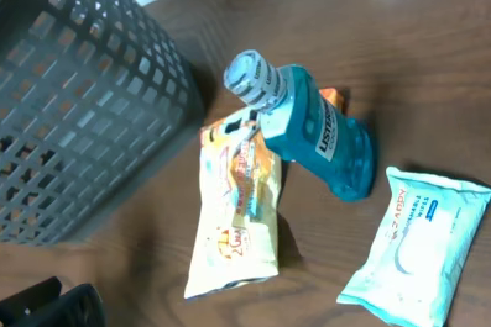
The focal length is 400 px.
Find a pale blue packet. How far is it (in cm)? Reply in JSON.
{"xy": [403, 284], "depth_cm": 29.2}
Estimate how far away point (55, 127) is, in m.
0.445
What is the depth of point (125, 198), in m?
0.585
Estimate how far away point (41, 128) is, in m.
0.439
